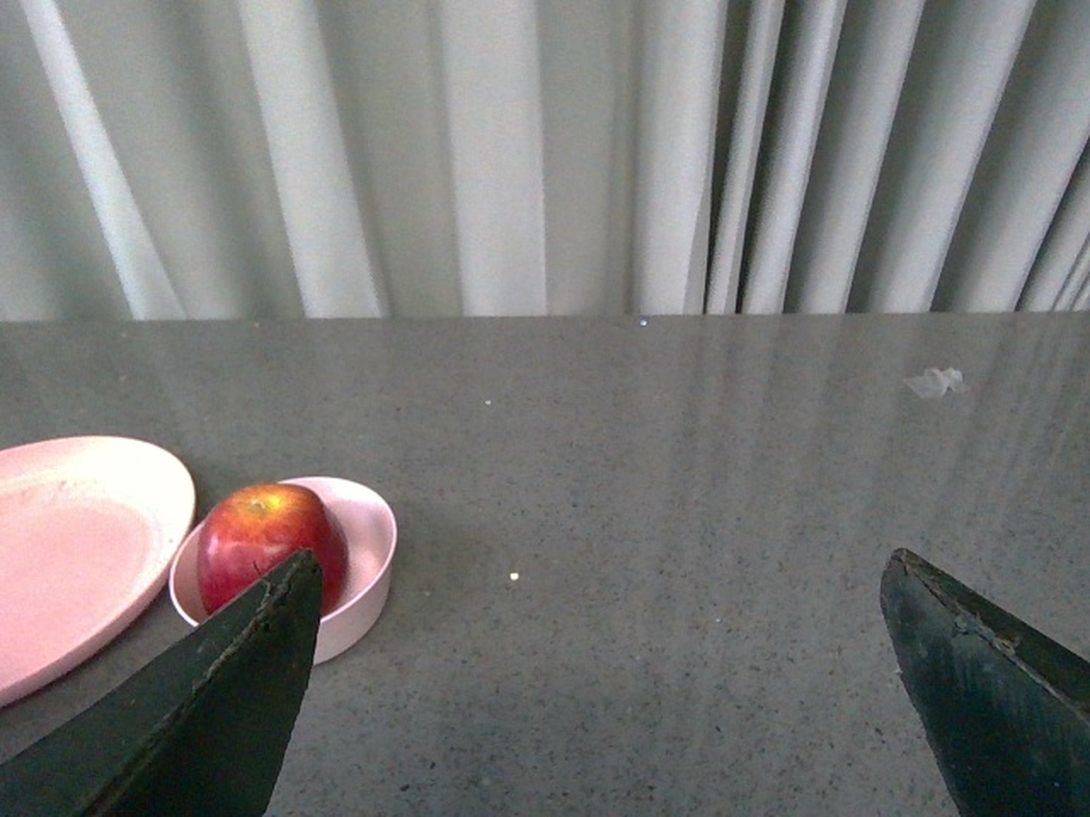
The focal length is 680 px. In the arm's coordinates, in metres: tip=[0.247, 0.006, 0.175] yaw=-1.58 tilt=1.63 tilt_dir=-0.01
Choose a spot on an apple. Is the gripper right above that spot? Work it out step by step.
Apple: pixel (264, 538)
Where the gripper would land: below the picture
Gap right in the picture ≈ -0.155 m
Gap up in the picture ≈ 0.198 m
Picture right, in the arm's axes = (cos(yaw), sin(yaw)) = (cos(-1.58), sin(-1.58)) = (-0.009, -1.000)
Picture up, in the arm's axes = (-sin(yaw), cos(yaw)) = (1.000, -0.009)
Move = gap right × picture right + gap up × picture up = -0.155 × (-0.009, -1.000) + 0.198 × (1.000, -0.009) = (0.199, 0.153) m
Goal = tip + move = (0.247, 0.006) + (0.199, 0.153) = (0.446, 0.159) m
Length of the move = √(0.199² + 0.153²) = 0.251 m
Lined up (within 0.02 m)? 0.251 ≥ 0.02, so no
